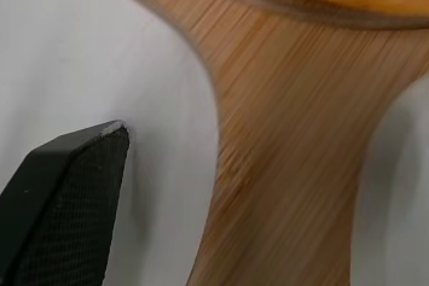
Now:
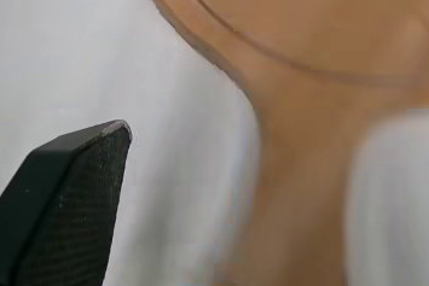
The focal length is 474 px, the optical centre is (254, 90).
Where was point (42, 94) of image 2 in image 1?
hidden
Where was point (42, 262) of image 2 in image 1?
on the gripper
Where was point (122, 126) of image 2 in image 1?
on the gripper
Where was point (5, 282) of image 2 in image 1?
on the gripper
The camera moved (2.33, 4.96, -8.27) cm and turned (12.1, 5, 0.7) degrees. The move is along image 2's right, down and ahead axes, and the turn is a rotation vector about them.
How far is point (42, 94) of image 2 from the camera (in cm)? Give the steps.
Same point in image 1: hidden, so can't triangulate
Depth: about 16.8 cm
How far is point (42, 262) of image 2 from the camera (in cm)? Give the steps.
Same point in image 1: it moves with the camera, so can't triangulate
Depth: about 6.2 cm
